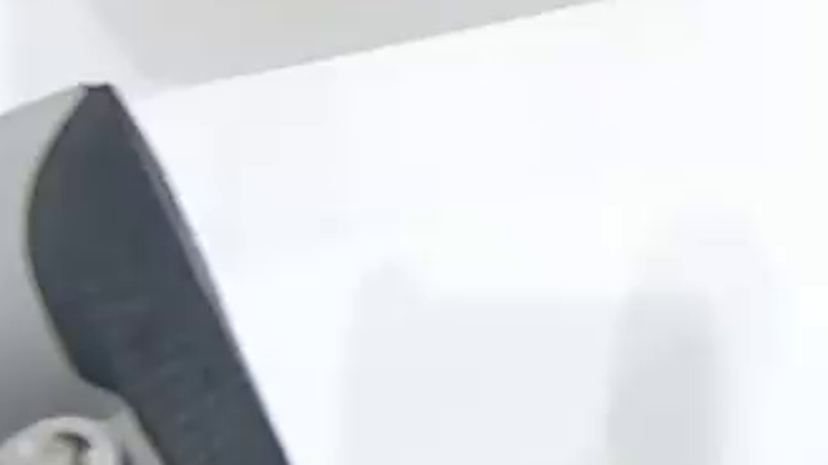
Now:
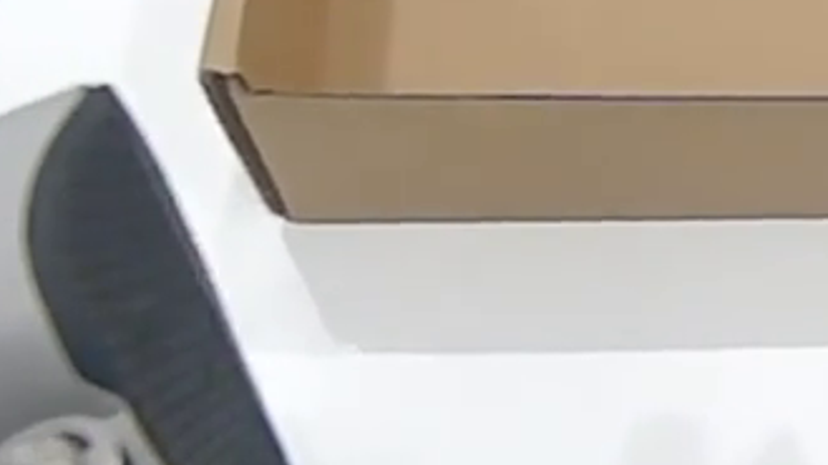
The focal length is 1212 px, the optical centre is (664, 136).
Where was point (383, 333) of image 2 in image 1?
[204, 62]
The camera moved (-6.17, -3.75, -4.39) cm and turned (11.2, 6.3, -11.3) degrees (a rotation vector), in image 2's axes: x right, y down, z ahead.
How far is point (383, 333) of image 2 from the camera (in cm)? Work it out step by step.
Match in image 1: (204, 62)
Lens distortion: small
With the camera's turn undone = (204, 62) rotated by (-11.2, -6.3, 11.3) degrees = (46, 194)
Parallax in x = 46 - 383 = -337 px
Pixels from centre = 46 - 664 = -618 px
Depth = (focal length · move right - pixels from centre · move ahead) / parallax = (1212 · (-6.17) - (-618) · (-4.39)) / (-337) = (-7478.04 - 2713.02) / (-337) = -10191.06 / (-337) = 30.2 cm
